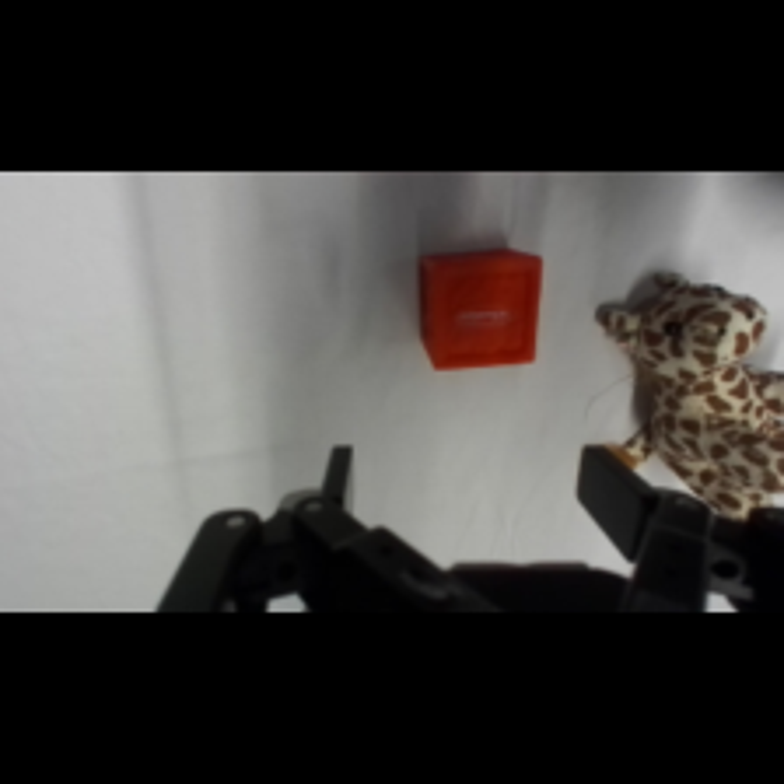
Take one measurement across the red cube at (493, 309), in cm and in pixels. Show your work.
Actual size ≈ 5.9 cm
Edge pixels: (421, 309), (537, 309)
Size in the image = 537 - 421 = 116 px
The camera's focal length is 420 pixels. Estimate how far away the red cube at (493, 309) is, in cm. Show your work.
Distance from the camera = focal length · actual size / size in the image = 420 · 5.9 / 116 = 21.4 cm
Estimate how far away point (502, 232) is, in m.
0.250
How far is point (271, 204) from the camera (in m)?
0.240
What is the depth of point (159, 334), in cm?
26.5
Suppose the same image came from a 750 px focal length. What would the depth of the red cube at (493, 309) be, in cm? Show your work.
Distance from the camera = focal length · actual size / size in the image = 750 · 5.9 / 116 = 38.1 cm
